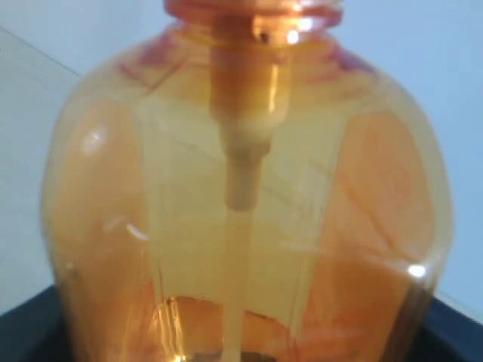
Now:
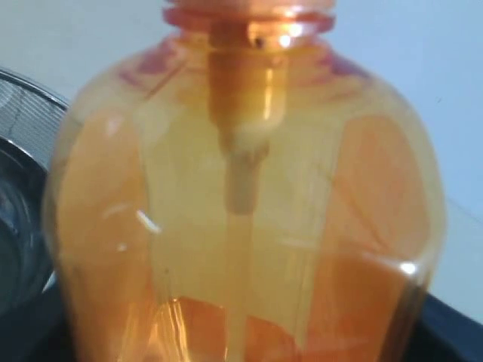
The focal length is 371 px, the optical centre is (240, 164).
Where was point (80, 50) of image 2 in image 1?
out of view
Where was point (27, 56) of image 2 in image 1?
out of view
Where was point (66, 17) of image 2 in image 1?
out of view
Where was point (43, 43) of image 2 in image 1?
out of view
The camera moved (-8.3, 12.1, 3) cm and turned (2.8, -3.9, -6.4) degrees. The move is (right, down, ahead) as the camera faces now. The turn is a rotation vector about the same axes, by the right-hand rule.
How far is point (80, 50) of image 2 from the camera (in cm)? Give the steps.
In image 1: out of view, so can't triangulate
Depth by eye ~ 40.9 cm
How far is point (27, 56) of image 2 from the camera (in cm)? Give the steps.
In image 1: out of view, so can't triangulate
Depth by eye ~ 36.8 cm
